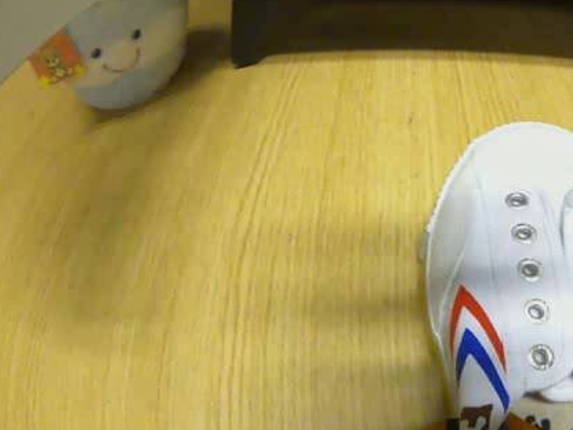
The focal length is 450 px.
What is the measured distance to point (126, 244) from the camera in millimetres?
243

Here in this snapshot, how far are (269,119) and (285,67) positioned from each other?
0.065 m

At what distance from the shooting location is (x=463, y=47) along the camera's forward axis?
288 millimetres

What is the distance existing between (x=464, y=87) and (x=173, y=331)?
23.4 centimetres

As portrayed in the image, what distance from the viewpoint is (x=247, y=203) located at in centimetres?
23.7

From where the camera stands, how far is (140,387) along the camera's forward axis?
0.189 meters

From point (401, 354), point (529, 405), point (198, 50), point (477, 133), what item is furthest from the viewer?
point (198, 50)

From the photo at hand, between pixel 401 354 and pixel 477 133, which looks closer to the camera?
pixel 401 354

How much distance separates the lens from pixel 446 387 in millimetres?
153

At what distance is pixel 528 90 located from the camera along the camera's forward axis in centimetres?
24.6

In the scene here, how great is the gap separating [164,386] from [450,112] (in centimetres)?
22.9

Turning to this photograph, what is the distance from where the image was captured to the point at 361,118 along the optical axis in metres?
0.258

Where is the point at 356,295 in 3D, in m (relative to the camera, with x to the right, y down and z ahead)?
(0.030, 0.040, 0.189)

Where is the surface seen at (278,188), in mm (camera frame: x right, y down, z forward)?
(-5, -16, 238)

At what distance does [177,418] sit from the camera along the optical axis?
17.6 centimetres

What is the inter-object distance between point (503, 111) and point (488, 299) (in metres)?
0.165

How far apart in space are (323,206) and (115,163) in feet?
0.525

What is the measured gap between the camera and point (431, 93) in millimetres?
261

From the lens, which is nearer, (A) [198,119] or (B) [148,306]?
(B) [148,306]

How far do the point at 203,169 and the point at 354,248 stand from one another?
0.367 ft

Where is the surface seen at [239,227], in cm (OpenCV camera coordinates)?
(-2.5, 0.7, 22.9)

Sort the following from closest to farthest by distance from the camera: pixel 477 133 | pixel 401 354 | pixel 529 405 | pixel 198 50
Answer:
pixel 529 405 < pixel 401 354 < pixel 477 133 < pixel 198 50

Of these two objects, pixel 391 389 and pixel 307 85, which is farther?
pixel 307 85
